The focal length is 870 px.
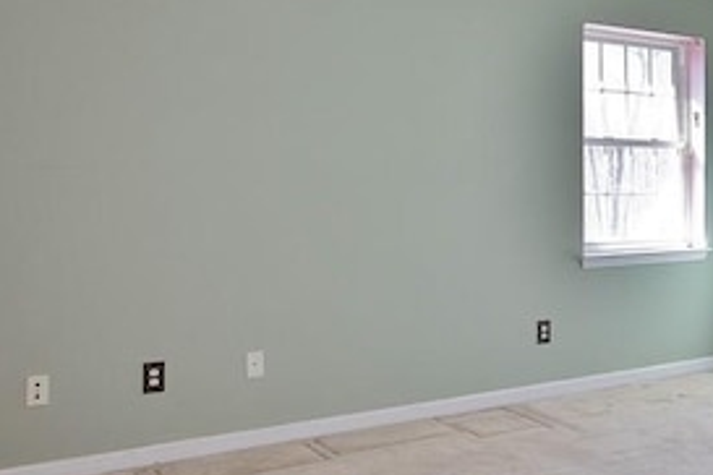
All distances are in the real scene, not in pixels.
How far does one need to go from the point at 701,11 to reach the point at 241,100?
2.84 meters

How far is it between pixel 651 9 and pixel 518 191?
4.69 ft

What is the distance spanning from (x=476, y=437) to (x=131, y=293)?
1.55 meters

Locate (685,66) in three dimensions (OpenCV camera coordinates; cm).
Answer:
(198, -104, 498)

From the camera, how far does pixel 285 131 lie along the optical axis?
12.9ft

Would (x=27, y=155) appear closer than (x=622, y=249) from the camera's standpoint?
Yes

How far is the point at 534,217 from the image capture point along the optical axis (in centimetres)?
446

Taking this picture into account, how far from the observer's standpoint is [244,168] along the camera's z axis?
387 centimetres

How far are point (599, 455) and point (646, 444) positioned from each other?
0.26 meters

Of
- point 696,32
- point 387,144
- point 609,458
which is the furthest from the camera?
point 696,32

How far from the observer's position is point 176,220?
12.4 feet

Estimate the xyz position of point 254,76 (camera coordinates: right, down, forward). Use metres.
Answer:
(-0.41, -0.69, 3.87)

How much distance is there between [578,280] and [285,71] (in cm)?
189

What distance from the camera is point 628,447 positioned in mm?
3607

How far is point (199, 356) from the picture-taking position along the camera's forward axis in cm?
383

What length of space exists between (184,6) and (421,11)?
1.09 m

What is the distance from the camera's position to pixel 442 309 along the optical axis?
4.27 metres

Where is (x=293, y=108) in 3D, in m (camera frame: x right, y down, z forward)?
(-0.25, -0.57, 3.94)

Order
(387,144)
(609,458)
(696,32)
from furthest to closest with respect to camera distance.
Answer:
1. (696,32)
2. (387,144)
3. (609,458)

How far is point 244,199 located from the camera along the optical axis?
388 cm

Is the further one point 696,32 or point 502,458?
point 696,32

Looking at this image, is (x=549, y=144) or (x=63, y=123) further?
(x=549, y=144)

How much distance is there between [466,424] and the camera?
13.5ft
